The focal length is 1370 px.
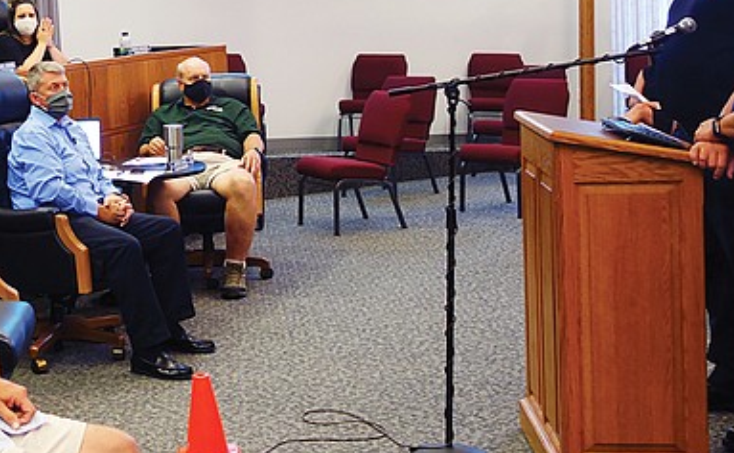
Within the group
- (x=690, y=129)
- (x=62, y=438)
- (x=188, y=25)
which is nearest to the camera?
(x=62, y=438)

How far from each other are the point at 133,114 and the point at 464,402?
3524 mm

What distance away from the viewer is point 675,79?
14.2ft

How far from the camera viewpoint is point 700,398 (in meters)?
3.70

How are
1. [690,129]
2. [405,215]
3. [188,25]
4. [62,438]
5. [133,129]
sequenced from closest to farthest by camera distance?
[62,438] < [690,129] < [133,129] < [405,215] < [188,25]

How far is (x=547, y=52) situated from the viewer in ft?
39.8

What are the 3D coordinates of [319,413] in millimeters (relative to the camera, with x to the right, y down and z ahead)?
(-163, 628, 4667)

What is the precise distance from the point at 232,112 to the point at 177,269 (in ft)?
6.54

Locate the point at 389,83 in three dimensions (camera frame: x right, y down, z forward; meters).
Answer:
(0.18, -1.13, 10.93)

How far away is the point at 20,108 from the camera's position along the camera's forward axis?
5592mm

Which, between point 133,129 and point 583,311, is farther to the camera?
point 133,129

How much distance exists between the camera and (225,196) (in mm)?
6652

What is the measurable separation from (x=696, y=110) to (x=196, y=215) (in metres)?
3.00

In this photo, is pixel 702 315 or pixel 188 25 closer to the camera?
pixel 702 315

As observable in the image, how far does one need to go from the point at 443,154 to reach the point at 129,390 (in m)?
6.51

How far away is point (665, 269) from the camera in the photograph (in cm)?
368

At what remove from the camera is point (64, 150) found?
17.8ft

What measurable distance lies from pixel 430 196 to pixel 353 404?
5.28 meters

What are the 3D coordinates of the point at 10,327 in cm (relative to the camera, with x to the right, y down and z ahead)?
(-103, 29, 392)

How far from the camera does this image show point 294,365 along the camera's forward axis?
532cm

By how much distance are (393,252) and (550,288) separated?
3.93 m

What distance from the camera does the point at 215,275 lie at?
716 centimetres

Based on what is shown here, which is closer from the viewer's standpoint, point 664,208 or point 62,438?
point 62,438
